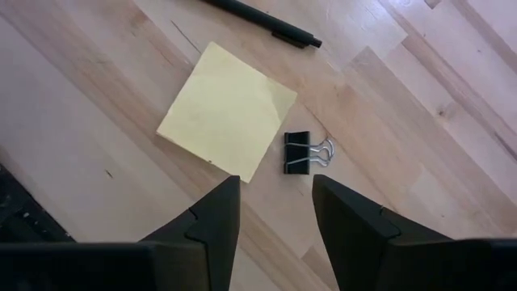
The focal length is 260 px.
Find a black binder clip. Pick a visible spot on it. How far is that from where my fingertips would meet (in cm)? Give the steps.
Where the fingertips would meet: at (282, 189), depth: about 10.9 cm
Black binder clip: at (299, 148), depth: about 20.2 cm
Forward = object depth - fingertip depth = 20.2 - 10.9 = 9.3 cm
Right of the fingertips: about 2.2 cm
Down from the fingertips: about -1.6 cm
Straight-line distance = sqrt(forward^2 + right^2 + down^2) = sqrt(9.3^2 + 2.2^2 + (-1.6)^2) = 9.7 cm
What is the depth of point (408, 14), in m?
0.255
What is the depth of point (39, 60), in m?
0.183
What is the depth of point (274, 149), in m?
0.207
